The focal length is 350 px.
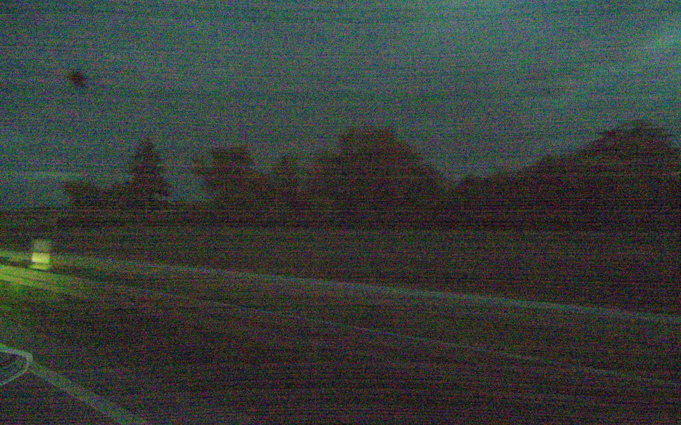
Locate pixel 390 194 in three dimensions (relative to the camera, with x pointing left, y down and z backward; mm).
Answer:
(-5650, -2695, -39506)

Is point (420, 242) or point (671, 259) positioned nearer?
point (671, 259)

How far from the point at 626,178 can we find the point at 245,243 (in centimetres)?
2855

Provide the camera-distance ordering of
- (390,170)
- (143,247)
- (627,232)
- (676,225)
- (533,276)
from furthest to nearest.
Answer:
(390,170) → (676,225) → (627,232) → (143,247) → (533,276)

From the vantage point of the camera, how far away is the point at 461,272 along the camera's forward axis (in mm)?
11297

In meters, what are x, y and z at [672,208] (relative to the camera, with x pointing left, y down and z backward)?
(-25.26, -0.78, -26.52)

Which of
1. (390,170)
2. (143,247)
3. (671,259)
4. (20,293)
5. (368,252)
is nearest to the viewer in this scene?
(20,293)

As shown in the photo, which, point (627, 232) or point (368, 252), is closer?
point (368, 252)

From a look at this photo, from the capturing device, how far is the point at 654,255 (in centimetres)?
1282

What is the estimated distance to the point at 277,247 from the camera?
1904 cm

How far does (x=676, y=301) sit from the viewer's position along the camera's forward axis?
8.27m

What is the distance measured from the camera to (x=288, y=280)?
32.2ft

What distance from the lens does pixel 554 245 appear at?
17538 millimetres

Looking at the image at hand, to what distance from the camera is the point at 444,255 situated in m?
13.3

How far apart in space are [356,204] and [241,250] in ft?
86.3

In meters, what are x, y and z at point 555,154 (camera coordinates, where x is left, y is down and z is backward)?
(-19.04, -5.46, -30.81)

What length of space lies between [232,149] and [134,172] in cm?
1764

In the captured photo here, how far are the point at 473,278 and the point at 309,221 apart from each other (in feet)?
110

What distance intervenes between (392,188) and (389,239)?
16829 millimetres

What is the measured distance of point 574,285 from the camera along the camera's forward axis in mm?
9505

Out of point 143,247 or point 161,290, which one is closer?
point 161,290

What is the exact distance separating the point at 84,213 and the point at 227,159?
114ft

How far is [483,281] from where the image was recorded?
35.2 feet
